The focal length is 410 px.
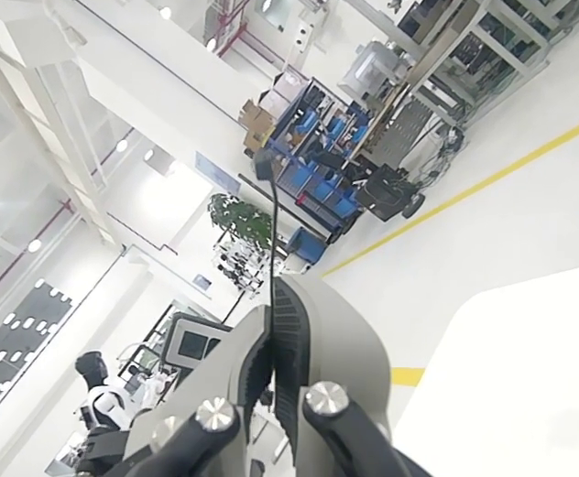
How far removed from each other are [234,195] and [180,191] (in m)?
1.848

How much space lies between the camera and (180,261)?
277.79 inches

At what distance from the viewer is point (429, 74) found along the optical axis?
3.903 m

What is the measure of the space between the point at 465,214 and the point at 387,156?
5.715 feet

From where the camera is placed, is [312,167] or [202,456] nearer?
[202,456]

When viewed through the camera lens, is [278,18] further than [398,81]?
Yes

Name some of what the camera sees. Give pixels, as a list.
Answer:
- strip (271, 252)

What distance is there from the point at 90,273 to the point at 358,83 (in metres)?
5.360

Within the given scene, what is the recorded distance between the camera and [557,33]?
134.66 inches

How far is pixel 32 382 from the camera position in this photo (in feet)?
20.049

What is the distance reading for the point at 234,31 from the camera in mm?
7033

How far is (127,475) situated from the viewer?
0.069 meters

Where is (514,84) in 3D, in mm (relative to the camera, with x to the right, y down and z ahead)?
(1771, -1171, 3578)

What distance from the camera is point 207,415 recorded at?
0.080m

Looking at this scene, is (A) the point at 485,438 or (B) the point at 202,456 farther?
(A) the point at 485,438

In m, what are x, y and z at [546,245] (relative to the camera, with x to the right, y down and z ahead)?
(1.080, 0.051, 1.795)

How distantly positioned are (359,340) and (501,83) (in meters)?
4.260

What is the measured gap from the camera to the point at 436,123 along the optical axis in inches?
172.18
